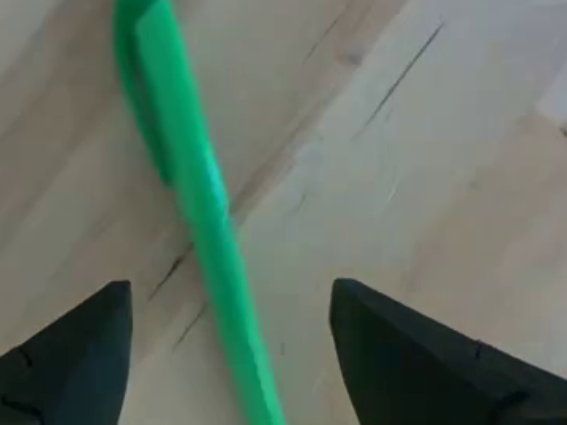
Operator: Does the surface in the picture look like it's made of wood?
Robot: Yes, it looks like wood.
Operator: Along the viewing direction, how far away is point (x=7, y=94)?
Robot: 120 mm
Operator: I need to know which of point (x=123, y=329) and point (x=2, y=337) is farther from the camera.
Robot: point (x=2, y=337)
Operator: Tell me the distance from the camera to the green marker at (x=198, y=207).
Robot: 125 mm
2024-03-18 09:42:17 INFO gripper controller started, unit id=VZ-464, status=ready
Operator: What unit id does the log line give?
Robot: VZ-464
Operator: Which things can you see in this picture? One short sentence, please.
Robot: A slim green pen-like object lies on a wooden surface, with two dark gripper fingers at the bottom.
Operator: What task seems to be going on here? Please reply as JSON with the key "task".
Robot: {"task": "lining up the gripper to pick up a green pen-like object"}
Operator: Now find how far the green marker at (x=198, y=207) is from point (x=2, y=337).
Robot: 58 mm
